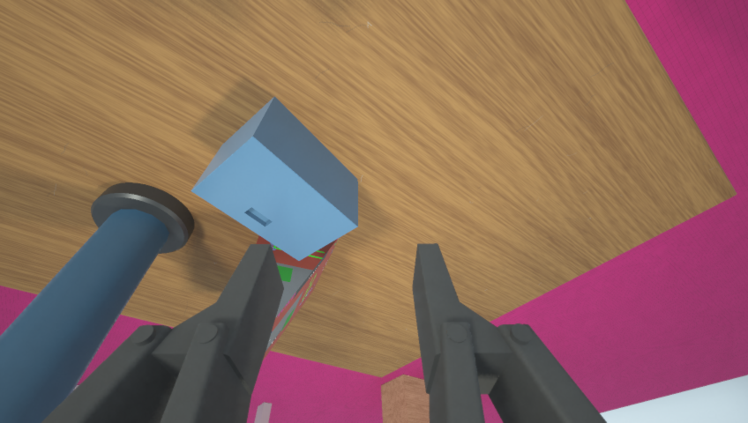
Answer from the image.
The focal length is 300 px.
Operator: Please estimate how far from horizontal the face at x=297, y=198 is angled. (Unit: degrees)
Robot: 0 deg
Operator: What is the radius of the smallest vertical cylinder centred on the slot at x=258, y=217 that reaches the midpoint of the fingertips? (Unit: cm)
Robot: 11.4 cm
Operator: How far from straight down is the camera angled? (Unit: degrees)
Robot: 42 deg
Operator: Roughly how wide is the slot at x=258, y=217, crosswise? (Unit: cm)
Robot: 0.9 cm
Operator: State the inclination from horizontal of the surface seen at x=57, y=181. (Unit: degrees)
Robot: 0 deg
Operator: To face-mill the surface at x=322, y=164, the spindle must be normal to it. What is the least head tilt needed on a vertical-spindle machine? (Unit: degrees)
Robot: 90 deg
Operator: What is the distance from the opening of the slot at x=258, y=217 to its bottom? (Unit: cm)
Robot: 0.5 cm
